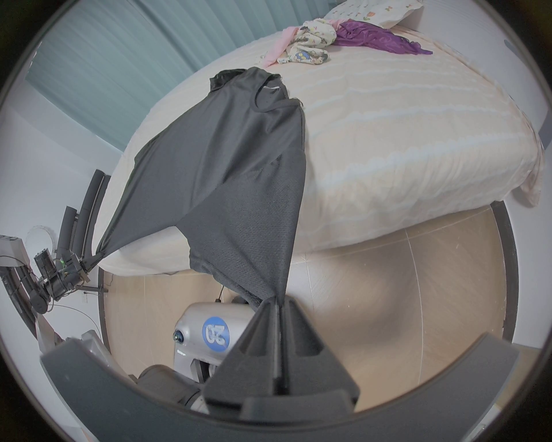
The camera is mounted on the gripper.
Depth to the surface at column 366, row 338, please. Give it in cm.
~38.6 centimetres

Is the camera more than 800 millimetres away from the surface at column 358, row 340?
nope

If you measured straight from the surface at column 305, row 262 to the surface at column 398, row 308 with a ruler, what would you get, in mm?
~386 millimetres

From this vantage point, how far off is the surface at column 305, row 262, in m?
~0.555 metres

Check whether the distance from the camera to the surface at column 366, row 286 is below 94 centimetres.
yep

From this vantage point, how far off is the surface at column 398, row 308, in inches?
~15.0 inches

